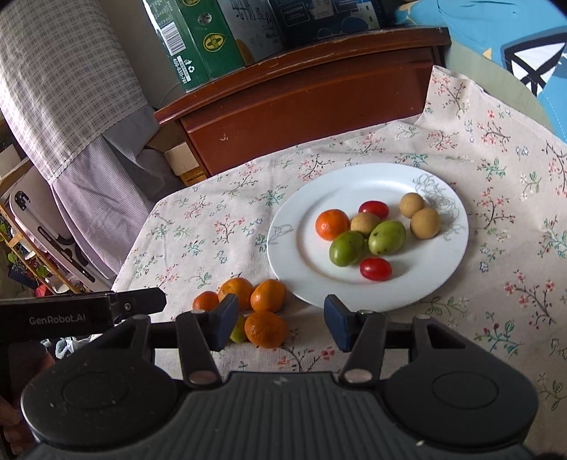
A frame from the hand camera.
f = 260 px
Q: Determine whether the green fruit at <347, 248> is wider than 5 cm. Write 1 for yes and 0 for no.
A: 0
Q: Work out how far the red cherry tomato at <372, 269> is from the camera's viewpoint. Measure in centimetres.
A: 20.3 cm
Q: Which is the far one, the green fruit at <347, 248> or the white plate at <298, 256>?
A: the white plate
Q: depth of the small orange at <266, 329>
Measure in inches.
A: 7.5 in
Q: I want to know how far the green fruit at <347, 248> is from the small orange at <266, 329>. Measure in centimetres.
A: 9.5 cm
